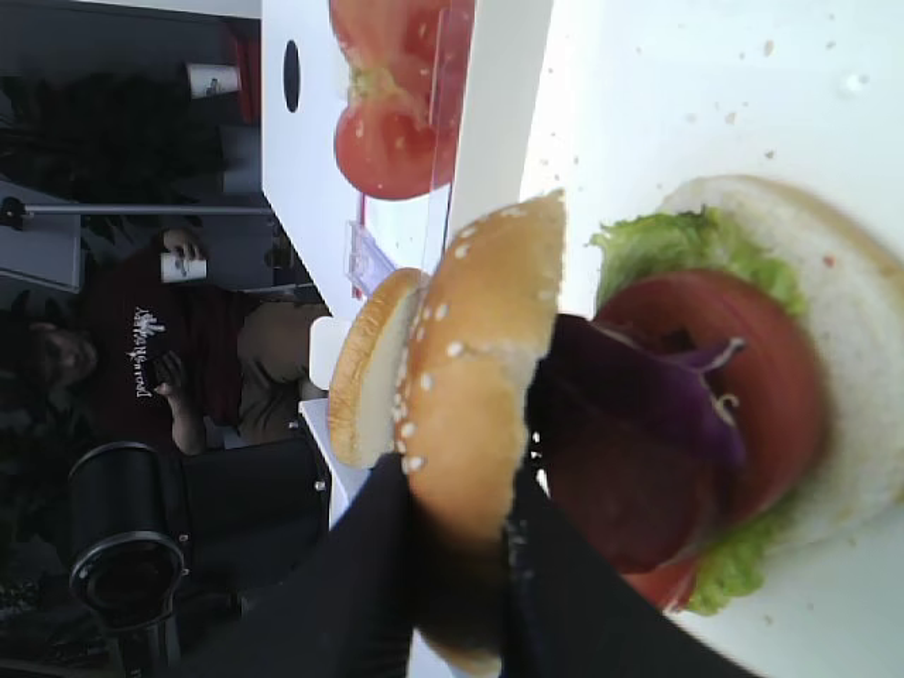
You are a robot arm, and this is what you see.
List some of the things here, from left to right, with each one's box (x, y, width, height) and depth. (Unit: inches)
- white paper cup: [186, 64, 54, 35], 59.8 in
- red tomato: [331, 0, 142, 199], 10.3 in
- red tomato slice: [335, 99, 121, 100], 10.3 in
- clear plastic container: [346, 0, 127, 295], 15.8 in
- purple cabbage piece: [528, 315, 218, 153], 5.0 in
- red tomato slice: [541, 414, 179, 159], 4.9 in
- green lettuce leaf: [592, 208, 215, 406], 6.7 in
- red tomato slice: [597, 271, 231, 252], 4.9 in
- red tomato slice: [624, 558, 74, 54], 6.0 in

